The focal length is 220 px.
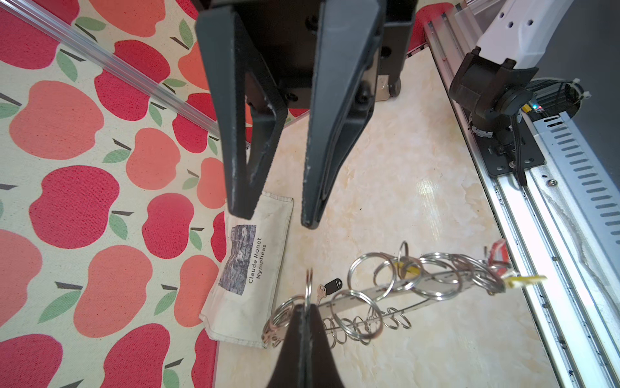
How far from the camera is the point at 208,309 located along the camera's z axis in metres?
0.63

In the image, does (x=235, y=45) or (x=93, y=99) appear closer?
(x=235, y=45)

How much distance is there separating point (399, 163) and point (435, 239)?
16.5cm

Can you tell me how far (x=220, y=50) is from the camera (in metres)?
0.09

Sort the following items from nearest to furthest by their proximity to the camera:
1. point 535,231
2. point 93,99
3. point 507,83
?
point 507,83 < point 535,231 < point 93,99

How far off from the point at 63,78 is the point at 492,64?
2.935 ft

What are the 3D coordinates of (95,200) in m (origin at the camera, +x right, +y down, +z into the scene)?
(-0.519, 0.025, 0.537)

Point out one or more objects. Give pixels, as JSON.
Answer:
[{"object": "clamped wire ring", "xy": [309, 285]}]

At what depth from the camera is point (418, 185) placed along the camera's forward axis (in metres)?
0.44

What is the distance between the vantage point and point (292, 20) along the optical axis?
0.09 m

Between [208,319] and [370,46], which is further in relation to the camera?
[208,319]

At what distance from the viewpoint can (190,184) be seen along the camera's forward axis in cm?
74.0

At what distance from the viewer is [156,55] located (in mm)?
613

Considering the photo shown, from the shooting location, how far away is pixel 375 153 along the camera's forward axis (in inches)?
20.64

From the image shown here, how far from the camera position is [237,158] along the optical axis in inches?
3.59

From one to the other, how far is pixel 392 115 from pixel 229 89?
1.703 feet

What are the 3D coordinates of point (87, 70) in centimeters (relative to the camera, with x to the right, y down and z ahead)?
(-58.5, -30.1, 58.2)

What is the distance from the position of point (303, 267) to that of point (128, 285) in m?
0.44
